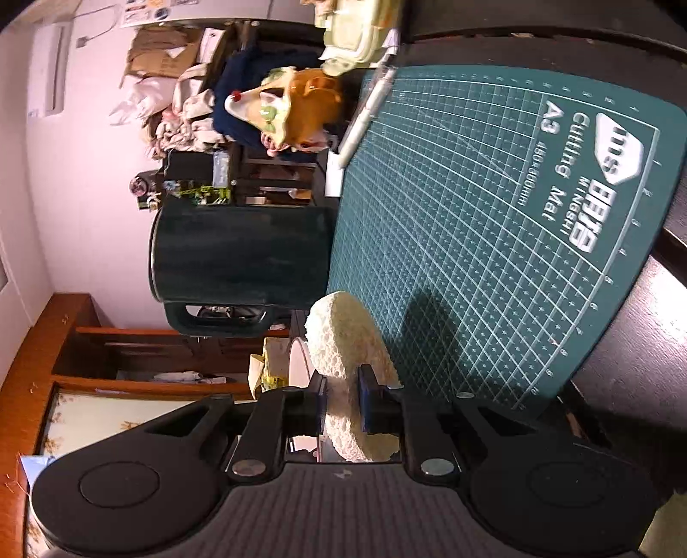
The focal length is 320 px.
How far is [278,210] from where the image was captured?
0.396 metres

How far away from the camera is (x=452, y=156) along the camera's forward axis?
0.488ft

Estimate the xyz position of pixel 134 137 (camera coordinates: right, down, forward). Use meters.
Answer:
(-1.468, -1.135, 1.655)

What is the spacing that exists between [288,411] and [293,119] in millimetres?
325

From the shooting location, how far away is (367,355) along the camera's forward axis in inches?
5.46

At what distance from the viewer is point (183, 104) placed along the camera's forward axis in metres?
1.300

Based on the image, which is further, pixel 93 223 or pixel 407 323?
pixel 93 223

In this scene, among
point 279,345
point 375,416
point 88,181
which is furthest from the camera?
point 88,181

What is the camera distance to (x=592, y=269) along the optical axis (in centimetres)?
7.9

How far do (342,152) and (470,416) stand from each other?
11.57 inches

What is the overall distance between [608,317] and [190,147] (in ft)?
6.382

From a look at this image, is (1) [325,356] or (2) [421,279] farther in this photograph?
(2) [421,279]

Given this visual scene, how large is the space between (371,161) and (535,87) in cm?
18.2

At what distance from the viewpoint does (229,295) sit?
0.391 metres

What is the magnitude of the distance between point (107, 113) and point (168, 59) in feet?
2.351

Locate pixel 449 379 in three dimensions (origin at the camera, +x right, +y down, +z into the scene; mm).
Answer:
(55, 42, 158)

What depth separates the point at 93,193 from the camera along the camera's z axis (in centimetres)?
180.5

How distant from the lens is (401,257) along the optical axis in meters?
0.212

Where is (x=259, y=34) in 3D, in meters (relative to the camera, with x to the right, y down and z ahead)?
(-0.449, -1.387, 1.194)

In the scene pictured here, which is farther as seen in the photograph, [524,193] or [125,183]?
[125,183]

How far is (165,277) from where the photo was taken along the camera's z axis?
1.155 feet

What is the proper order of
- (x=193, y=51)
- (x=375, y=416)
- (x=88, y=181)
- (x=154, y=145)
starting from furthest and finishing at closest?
(x=88, y=181)
(x=154, y=145)
(x=193, y=51)
(x=375, y=416)

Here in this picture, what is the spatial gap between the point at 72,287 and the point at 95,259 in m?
0.509
